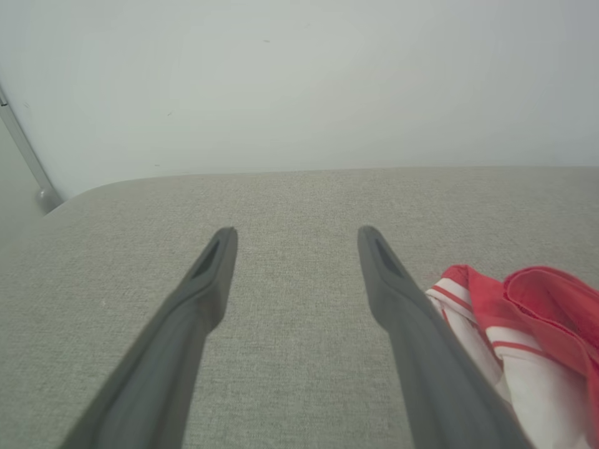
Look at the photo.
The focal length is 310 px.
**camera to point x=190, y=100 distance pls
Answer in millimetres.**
about 595 millimetres

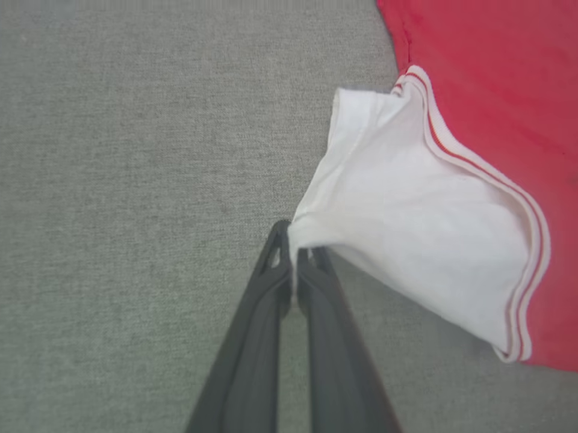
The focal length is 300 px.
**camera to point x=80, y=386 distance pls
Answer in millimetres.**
about 120 millimetres

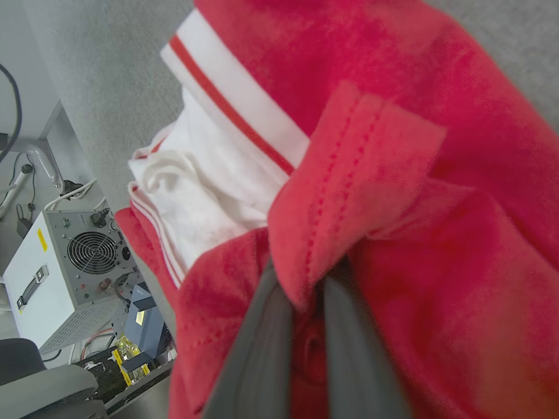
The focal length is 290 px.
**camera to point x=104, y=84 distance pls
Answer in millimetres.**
about 186 millimetres

